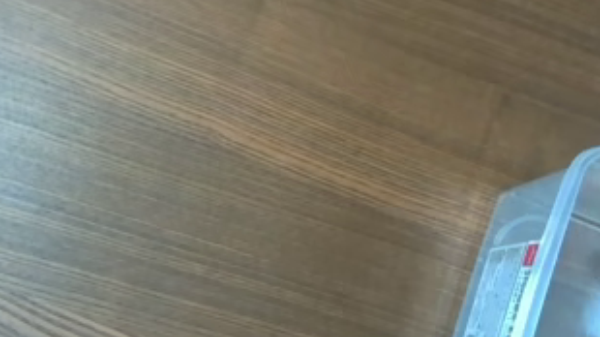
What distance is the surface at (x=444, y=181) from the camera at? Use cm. 39.6 cm.
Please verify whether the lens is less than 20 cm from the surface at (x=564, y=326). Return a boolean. False
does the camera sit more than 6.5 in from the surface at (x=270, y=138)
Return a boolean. True
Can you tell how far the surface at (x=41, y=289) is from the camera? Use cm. 34.5 cm.
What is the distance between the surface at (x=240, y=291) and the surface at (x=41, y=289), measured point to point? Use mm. 112 mm.
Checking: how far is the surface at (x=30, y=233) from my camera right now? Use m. 0.348 m.
